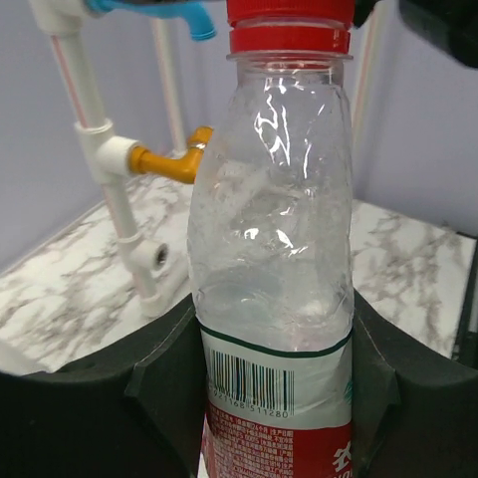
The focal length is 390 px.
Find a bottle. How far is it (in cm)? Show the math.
Pixel: (268, 229)
Edges: (188, 239), (348, 239)
Size in pixels = 348 - 188 = 160 px
True size: about 4.3 cm
Depth = focal length * true size / size in pixels = 390 * 4.3 / 160 = 10.5 cm
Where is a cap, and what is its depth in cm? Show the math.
Pixel: (266, 35)
Edges: (232, 26), (351, 26)
Size in pixels = 351 - 232 = 119 px
True size: about 2.9 cm
Depth = focal length * true size / size in pixels = 390 * 2.9 / 119 = 9.5 cm
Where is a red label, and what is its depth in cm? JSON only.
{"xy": [242, 448], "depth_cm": 10.5}
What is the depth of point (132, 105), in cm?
80.5
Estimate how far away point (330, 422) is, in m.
0.102
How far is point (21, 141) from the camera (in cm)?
61.6
